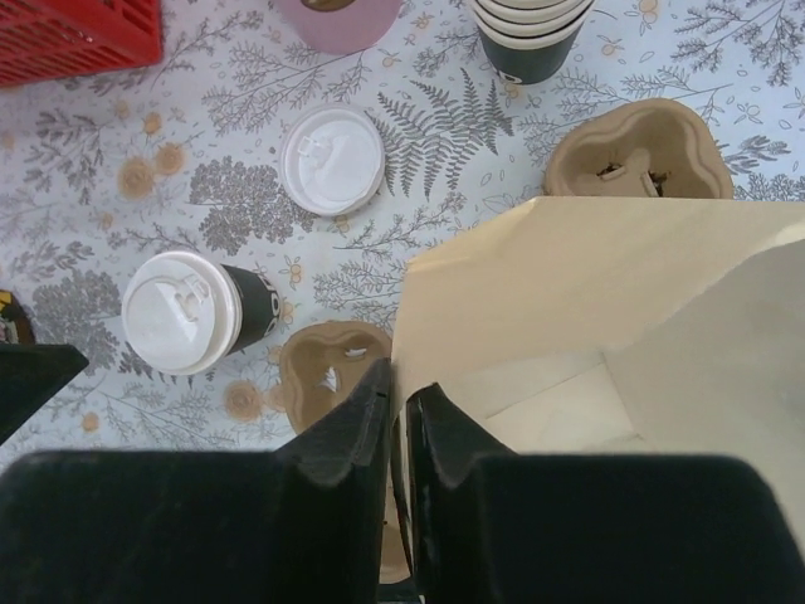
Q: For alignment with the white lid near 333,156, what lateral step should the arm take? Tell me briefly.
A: Estimate: 5.9 cm left.
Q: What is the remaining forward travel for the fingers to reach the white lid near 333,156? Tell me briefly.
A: Around 28.7 cm forward.
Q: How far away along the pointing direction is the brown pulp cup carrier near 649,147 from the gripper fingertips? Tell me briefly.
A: 22.9 cm more.
